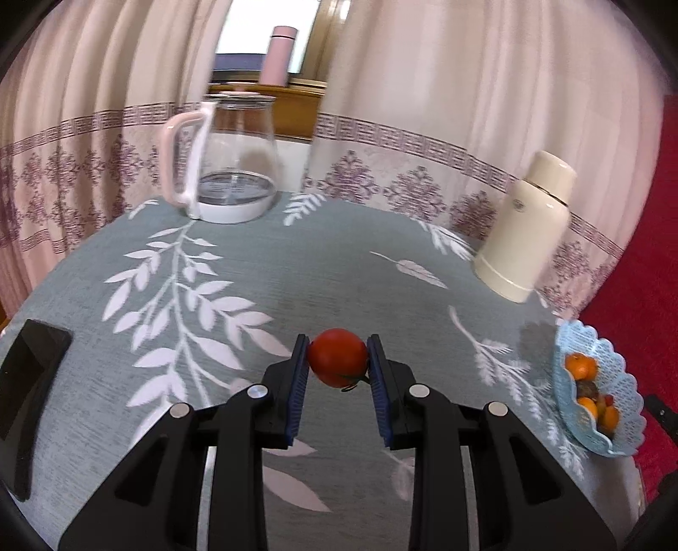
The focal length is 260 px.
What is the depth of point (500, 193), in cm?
52.8
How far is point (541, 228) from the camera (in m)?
0.301
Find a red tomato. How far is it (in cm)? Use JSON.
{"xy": [338, 357], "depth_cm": 10.6}
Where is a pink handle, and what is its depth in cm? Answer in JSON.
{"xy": [167, 157], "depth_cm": 24.7}
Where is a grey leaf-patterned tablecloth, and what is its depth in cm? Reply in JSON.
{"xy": [322, 271], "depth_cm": 29.9}
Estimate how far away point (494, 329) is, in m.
0.283
